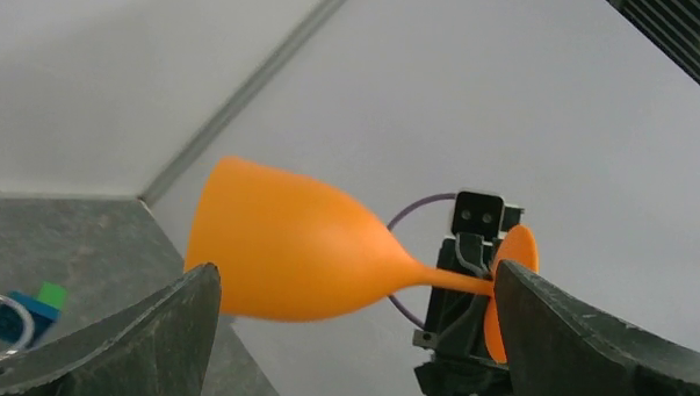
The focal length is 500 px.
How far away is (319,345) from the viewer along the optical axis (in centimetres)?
100.3

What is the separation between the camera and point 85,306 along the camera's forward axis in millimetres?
785

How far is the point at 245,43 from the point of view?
3.133 feet

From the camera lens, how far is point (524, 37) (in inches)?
34.52

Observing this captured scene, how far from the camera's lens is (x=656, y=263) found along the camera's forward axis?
798 mm

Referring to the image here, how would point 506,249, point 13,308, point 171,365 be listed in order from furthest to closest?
point 13,308 → point 506,249 → point 171,365

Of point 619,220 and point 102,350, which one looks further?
point 619,220

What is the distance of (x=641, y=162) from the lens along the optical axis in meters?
0.808

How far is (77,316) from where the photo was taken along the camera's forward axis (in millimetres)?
759

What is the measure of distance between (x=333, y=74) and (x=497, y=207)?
0.655m

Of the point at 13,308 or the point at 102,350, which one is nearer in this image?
the point at 102,350

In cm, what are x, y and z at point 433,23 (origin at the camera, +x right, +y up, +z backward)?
(15.7, 32.5, -93.3)

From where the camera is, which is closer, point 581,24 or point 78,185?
point 581,24

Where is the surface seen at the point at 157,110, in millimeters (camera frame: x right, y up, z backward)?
(-359, 162, -948)

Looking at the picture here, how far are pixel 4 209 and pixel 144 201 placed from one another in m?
0.338

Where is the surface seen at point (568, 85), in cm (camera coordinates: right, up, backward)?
(37.6, 19.4, -85.0)

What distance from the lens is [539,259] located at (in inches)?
33.95

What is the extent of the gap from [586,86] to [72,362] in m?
0.910

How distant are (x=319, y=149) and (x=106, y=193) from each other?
1.443 feet

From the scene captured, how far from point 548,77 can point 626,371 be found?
88.1 centimetres

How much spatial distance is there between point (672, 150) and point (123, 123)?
941 mm

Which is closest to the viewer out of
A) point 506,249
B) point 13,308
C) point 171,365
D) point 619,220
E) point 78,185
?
point 171,365

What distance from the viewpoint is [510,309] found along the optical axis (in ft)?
0.408
